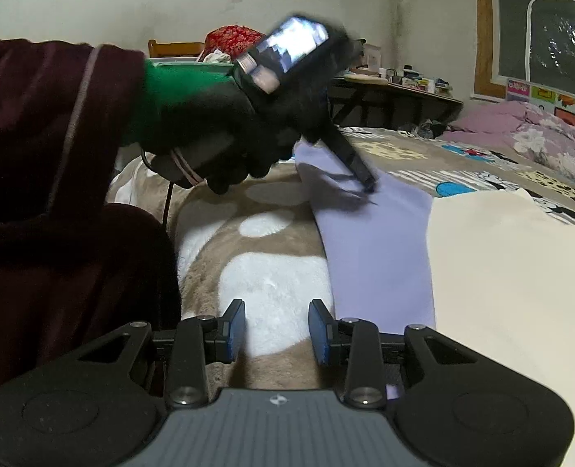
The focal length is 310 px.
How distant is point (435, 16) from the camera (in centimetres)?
157.9

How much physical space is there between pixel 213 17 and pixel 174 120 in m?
1.58

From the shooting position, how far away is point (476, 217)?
0.871 feet

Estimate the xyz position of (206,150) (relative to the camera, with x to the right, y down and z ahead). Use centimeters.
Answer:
(-6.6, -6.8, 23.8)

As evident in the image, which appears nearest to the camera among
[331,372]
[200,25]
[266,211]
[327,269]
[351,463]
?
[351,463]

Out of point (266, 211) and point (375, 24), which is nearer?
point (266, 211)

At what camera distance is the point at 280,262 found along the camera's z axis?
0.683 feet

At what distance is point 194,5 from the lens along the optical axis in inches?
48.93

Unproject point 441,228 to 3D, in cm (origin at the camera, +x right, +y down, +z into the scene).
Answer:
(13.3, -0.4, 24.2)

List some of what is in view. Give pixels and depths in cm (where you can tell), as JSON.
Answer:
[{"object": "lavender garment", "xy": [378, 253], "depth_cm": 20.6}, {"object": "purple floral quilt", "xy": [534, 137]}, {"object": "patterned brown cartoon sheet", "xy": [485, 170]}, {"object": "cluttered table", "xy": [398, 88], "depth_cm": 140.8}, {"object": "fluffy brown-and-white blanket", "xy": [271, 268], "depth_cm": 20.3}, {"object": "cream garment", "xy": [505, 277], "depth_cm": 18.8}]

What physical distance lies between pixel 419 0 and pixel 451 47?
1.593 ft

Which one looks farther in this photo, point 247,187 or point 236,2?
point 236,2

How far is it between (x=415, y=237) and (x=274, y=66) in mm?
171

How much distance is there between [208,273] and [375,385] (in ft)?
0.57

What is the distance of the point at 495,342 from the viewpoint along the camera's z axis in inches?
5.13

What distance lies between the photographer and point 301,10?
4.963ft

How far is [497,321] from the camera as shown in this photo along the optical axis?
148 mm

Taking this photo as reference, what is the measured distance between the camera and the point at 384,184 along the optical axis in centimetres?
34.1
